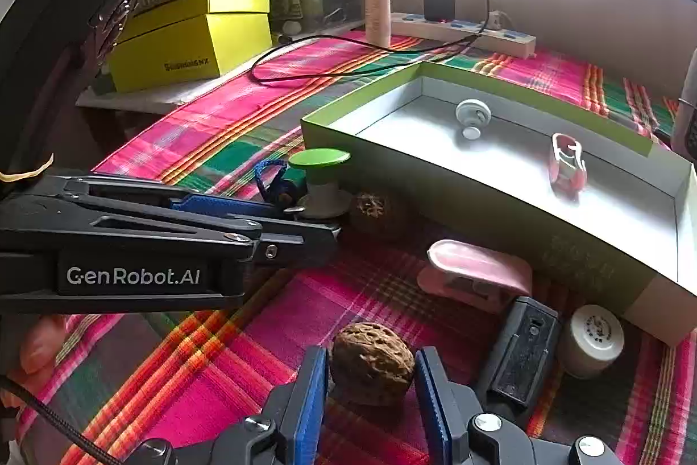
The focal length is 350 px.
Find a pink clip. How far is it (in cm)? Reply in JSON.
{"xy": [482, 278], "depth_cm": 13.1}
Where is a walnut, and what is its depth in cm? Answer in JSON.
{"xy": [371, 363], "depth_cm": 11.0}
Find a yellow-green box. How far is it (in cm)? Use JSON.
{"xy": [194, 37], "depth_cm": 34.9}
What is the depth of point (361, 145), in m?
0.176
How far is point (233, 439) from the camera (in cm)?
7.1
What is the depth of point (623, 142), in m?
0.194
